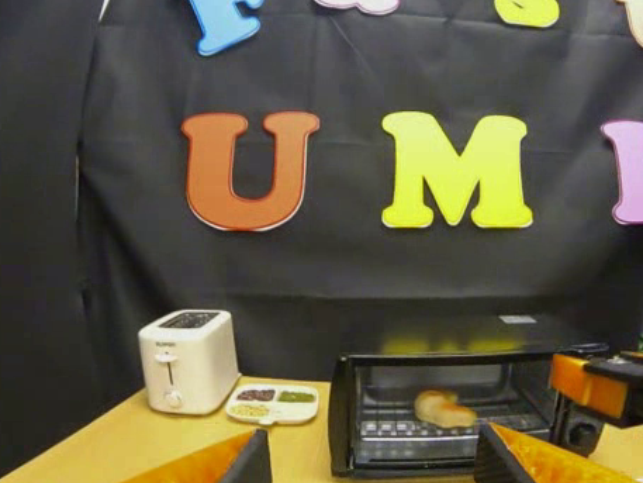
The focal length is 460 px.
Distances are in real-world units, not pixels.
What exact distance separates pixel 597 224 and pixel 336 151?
2.036ft

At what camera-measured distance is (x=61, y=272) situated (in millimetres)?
870

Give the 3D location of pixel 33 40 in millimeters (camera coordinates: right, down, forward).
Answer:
(-647, -486, 735)

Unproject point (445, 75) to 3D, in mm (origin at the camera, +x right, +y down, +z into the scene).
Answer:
(278, -441, 951)

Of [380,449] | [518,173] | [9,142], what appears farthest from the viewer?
[518,173]

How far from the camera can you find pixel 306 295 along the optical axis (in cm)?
94.1

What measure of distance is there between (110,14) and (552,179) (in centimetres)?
119.4

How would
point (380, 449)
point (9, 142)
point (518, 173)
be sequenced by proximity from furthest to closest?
1. point (518, 173)
2. point (9, 142)
3. point (380, 449)

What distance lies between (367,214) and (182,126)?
484mm

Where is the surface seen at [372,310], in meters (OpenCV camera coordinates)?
(0.105, 0.165, 0.930)

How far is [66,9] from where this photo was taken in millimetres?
795

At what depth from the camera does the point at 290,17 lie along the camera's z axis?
97.1cm

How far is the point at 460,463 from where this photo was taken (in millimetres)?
441

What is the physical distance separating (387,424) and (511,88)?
0.88 metres

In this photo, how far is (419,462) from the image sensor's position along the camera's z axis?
0.45 m

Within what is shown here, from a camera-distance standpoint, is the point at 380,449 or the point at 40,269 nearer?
the point at 380,449

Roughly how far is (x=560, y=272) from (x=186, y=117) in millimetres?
936

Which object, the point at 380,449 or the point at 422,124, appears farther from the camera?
the point at 422,124

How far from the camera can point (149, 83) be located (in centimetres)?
95.5

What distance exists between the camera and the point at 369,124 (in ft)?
3.13

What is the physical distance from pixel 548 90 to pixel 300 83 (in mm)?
601

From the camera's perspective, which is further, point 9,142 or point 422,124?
point 422,124

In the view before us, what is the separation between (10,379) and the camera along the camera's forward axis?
28.26 inches
